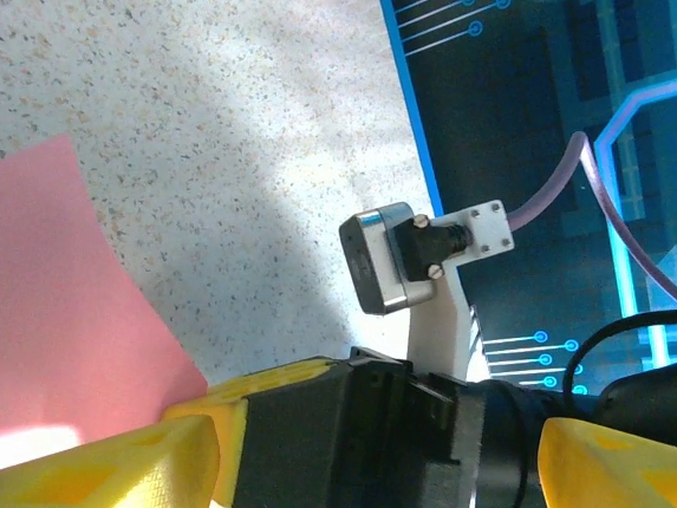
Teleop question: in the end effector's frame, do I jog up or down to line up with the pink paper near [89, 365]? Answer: You'd move down.
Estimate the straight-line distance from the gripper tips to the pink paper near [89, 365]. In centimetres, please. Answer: Looks like 12.0 cm.
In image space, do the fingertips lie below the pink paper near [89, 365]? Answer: Yes.
